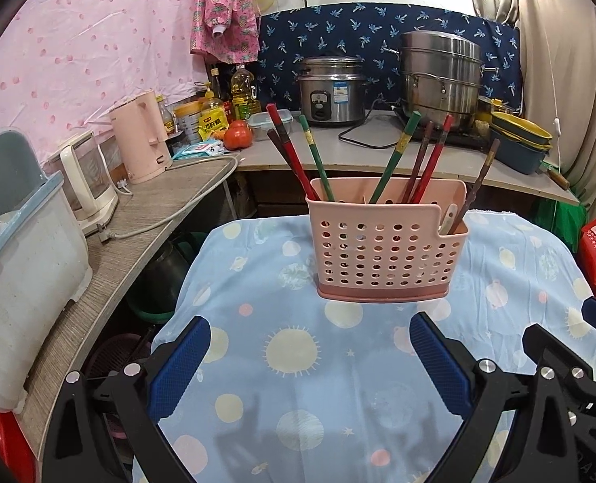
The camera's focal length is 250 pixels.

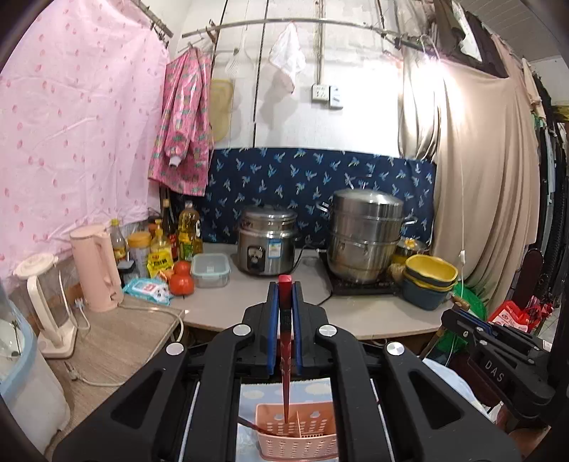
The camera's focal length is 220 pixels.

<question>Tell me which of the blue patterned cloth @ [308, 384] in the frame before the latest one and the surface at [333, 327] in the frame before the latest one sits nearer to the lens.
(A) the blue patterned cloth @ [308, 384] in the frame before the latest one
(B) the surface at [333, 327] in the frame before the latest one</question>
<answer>A</answer>
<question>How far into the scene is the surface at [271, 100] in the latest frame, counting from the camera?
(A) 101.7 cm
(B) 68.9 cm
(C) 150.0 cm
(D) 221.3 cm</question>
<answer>A</answer>
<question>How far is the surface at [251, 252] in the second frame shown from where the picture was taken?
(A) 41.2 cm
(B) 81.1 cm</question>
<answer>B</answer>
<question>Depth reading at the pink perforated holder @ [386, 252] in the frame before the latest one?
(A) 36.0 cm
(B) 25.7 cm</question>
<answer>B</answer>
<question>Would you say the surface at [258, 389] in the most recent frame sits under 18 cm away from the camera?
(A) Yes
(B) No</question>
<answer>B</answer>
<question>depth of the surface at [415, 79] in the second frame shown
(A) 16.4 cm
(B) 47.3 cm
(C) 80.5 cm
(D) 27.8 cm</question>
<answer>C</answer>
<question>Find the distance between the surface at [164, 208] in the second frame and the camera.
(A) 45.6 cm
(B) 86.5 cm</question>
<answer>B</answer>
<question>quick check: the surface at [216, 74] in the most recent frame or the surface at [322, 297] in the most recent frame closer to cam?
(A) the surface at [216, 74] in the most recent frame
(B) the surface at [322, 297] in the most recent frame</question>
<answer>B</answer>
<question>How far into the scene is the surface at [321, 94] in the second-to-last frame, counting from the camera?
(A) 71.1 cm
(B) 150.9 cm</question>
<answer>A</answer>
